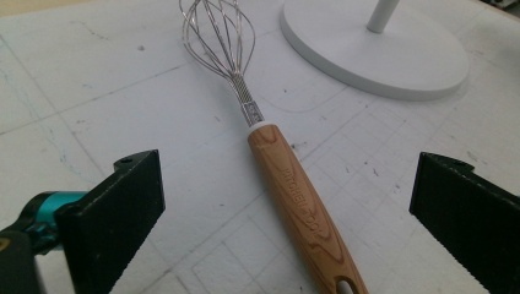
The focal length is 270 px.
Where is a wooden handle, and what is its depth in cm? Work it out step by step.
Position in the image: (310, 229)
Opposite edges: (285, 225), (323, 205)
Span in pixels = sqrt((323 - 285)^2 + (225 - 205)^2) = 43 px
True span ≈ 2.3 cm
Depth = focal length * true span / span in pixels = 270 * 2.3 / 43 = 14.4 cm
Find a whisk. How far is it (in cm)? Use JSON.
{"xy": [217, 27], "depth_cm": 26.5}
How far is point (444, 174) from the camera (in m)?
0.081
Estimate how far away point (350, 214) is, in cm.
16.1
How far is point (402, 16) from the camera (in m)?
0.335
